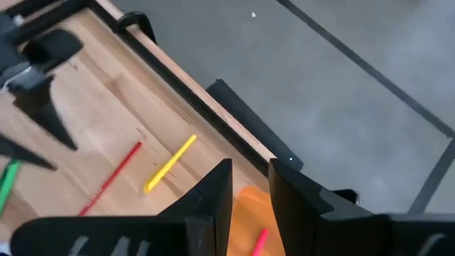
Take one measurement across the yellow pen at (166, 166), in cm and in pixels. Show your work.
Actual size: about 13.9 cm
Opposite edges: (144, 191), (196, 136)
Apparent size = sqrt((196 - 144)^2 + (191 - 136)^2) = 76 px
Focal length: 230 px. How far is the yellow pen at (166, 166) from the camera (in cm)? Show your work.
Depth = focal length * actual size / apparent size = 230 * 13.9 / 76 = 42.1 cm
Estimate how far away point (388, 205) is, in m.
1.366
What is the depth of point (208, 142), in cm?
45.9
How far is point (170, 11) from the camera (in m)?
1.638
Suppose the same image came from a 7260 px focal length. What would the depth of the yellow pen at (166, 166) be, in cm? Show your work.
Depth = focal length * actual size / apparent size = 7260 * 13.9 / 76 = 1327.8 cm
